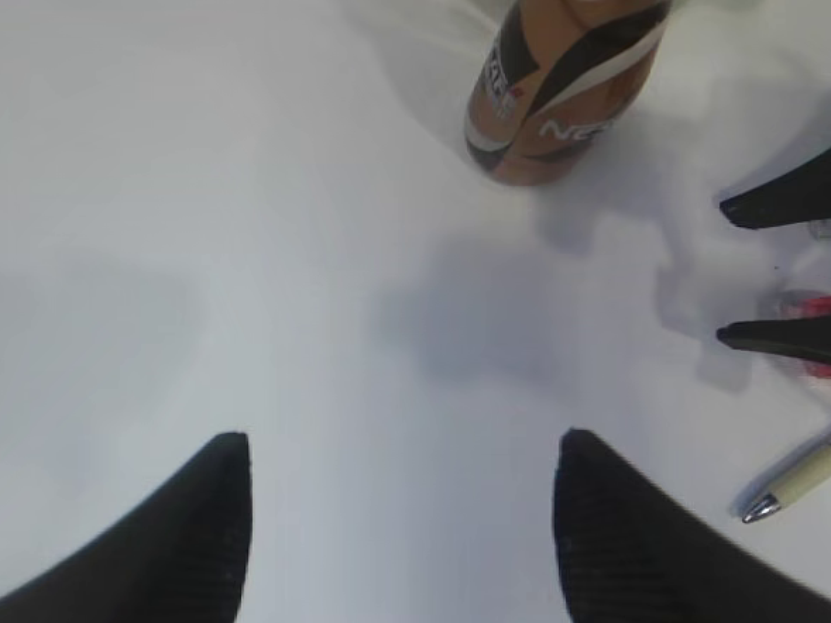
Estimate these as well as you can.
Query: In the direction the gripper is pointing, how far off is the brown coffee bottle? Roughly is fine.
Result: roughly 14 centimetres
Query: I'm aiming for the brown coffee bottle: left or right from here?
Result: right
